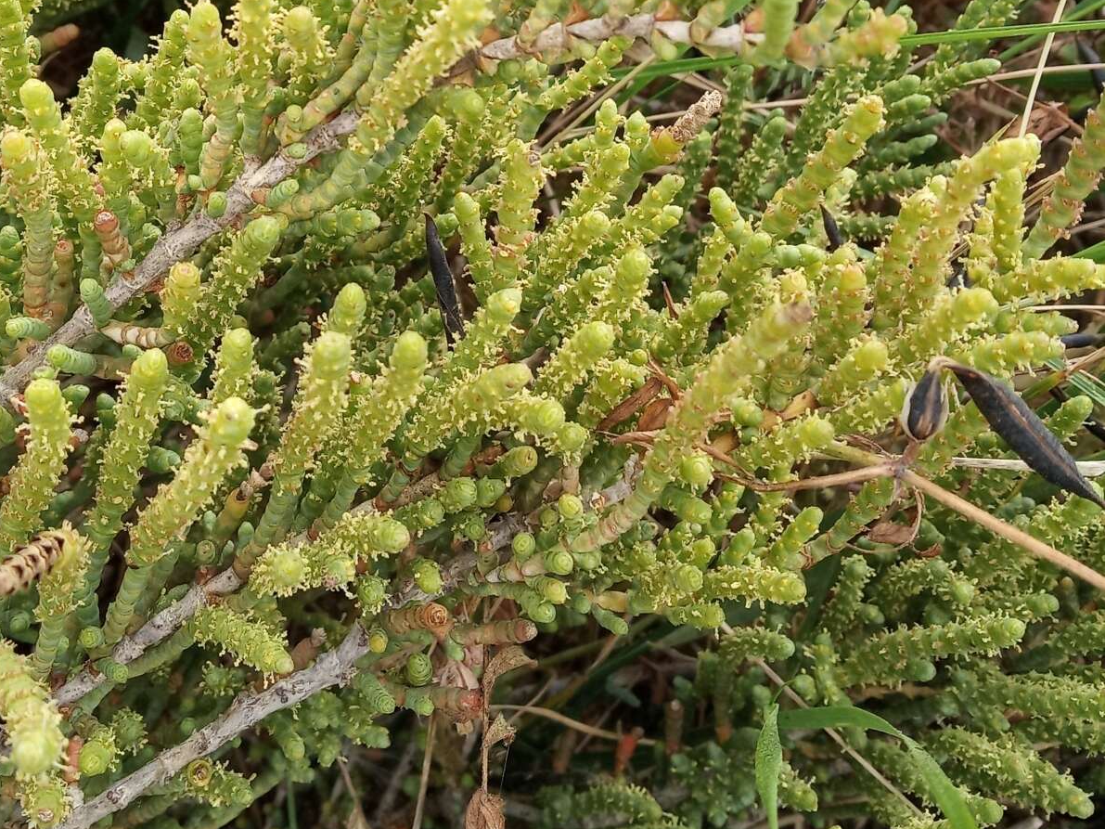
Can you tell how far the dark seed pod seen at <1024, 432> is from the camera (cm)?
About 26.0 centimetres.
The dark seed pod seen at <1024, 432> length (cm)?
About 2.9 centimetres.
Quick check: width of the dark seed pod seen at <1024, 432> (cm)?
About 0.6 centimetres.
